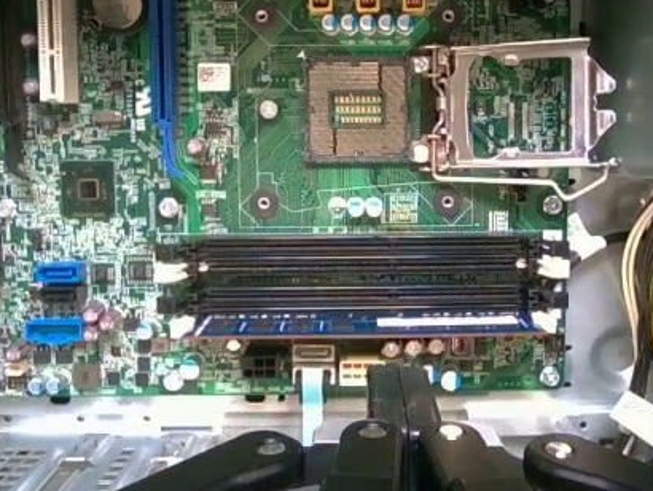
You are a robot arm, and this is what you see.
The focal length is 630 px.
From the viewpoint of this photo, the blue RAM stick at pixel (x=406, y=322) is 24.2 cm away.
